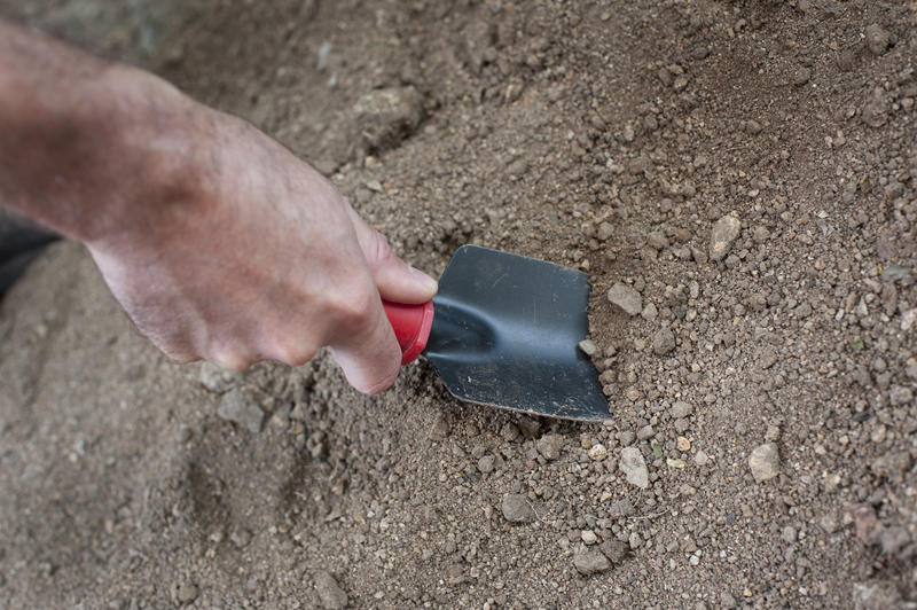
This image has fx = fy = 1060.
What's the depth of the pebble at (389,116) in this frame?
a. 19.2 inches
b. 11.8 inches
-> a. 19.2 inches
how far away is the garden trowel from the camera in this shot
a. 24.8 inches
b. 17.0 inches
c. 36.3 inches
-> b. 17.0 inches
depth from camera for point (887,88)
a. 22.3 inches
b. 15.2 inches
-> b. 15.2 inches
At what distance from the camera does point (413,318) appear?
a. 7.8 inches
b. 16.0 inches
-> b. 16.0 inches
How far is point (530,272) from where the picture was taken?
a. 17.0 inches
b. 36.0 inches
-> a. 17.0 inches
Compute the depth of point (512,182) in camera coordinates.
a. 34.6 inches
b. 17.9 inches
-> b. 17.9 inches
What's the length of the vector from the garden trowel at (506,335) to the pebble at (389,116)?
a. 8.5 inches
b. 4.9 inches
-> b. 4.9 inches
